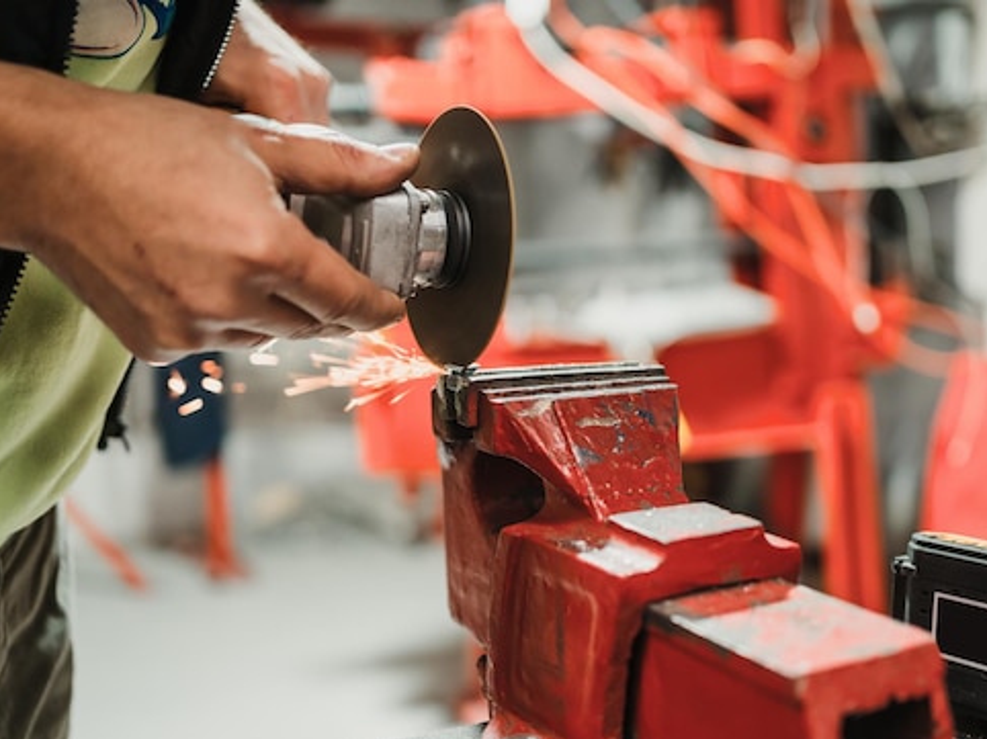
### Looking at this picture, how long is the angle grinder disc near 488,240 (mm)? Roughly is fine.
124 millimetres

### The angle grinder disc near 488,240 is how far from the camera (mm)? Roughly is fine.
801 millimetres

